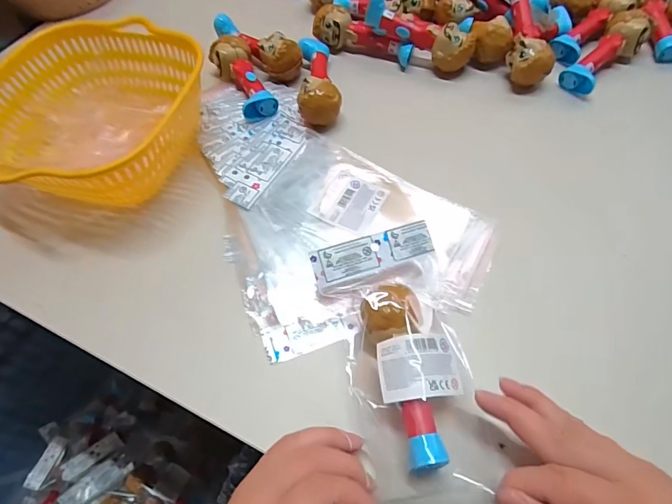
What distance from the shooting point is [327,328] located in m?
0.330

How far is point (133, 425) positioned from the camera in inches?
32.48

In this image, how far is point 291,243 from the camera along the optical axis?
36.5 cm

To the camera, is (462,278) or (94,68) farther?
(94,68)

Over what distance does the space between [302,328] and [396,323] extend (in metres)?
0.082

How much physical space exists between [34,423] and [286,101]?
961 millimetres

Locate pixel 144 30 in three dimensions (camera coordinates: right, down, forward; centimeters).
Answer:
(-19.7, -22.9, 43.2)

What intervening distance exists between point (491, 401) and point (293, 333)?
0.150 m

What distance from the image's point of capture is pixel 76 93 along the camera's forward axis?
45.8 centimetres

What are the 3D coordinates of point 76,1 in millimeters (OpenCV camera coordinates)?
(-362, -349, 584)

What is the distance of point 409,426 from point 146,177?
29.2 centimetres

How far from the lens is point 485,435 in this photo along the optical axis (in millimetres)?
288

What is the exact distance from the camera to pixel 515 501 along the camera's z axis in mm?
234

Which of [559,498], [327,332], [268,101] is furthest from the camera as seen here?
[268,101]

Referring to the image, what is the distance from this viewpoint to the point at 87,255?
1.349ft

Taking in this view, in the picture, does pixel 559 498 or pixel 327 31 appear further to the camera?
pixel 327 31

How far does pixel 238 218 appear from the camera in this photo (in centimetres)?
38.1

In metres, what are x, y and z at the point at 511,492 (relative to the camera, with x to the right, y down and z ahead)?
(0.099, 0.136, 0.236)

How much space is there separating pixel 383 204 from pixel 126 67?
328mm

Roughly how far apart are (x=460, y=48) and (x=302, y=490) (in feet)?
1.453

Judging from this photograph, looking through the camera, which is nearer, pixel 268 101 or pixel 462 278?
pixel 462 278

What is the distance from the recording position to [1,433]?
2.982 feet

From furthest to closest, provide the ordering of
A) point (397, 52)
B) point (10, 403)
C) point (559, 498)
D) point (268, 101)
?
point (10, 403) → point (397, 52) → point (268, 101) → point (559, 498)
